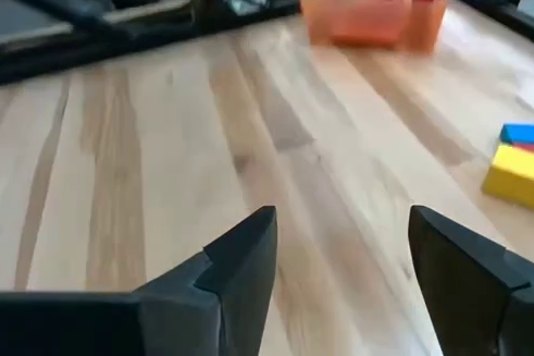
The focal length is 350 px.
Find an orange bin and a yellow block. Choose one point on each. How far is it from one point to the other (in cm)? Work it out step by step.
Orange bin: pixel (372, 3), depth: about 43.5 cm
Yellow block: pixel (532, 180), depth: about 26.4 cm
Difference across the image: about 22.8 cm
Depth difference = 43.5 - 26.4 = 17.1 cm
Total distance = sqrt(difference across the image^2 + depth difference^2) = sqrt(22.8^2 + 17.1^2) = 28.5 cm
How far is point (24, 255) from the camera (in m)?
0.288
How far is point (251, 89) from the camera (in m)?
0.429
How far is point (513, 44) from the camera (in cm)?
45.2
